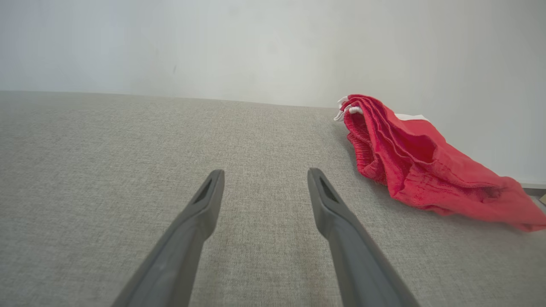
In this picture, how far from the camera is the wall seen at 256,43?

0.439 m.

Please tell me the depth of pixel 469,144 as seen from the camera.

0.578 m.

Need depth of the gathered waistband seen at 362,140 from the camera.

0.208 m.

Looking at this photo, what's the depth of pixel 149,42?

0.438 m.

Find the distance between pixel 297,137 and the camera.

0.251 m.

